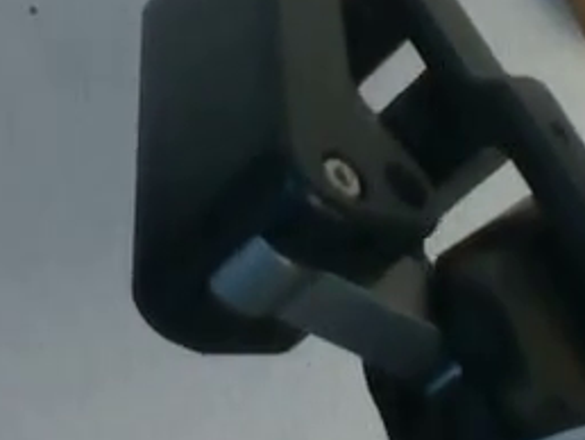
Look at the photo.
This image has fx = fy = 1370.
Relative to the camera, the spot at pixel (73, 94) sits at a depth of 16.7 inches.
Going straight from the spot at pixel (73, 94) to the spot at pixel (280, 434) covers 6.6 inches.
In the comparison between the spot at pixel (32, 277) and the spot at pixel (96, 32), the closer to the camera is the spot at pixel (96, 32).
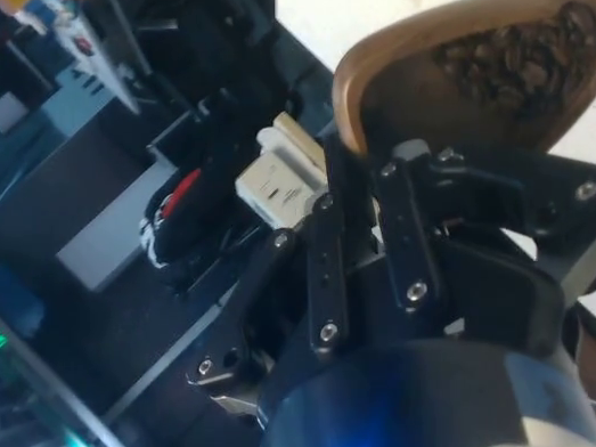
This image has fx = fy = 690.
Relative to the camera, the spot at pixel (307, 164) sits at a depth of 53.5 inches.
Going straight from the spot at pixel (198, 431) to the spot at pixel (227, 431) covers 7.1 inches.
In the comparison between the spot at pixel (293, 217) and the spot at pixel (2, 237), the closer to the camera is the spot at pixel (293, 217).
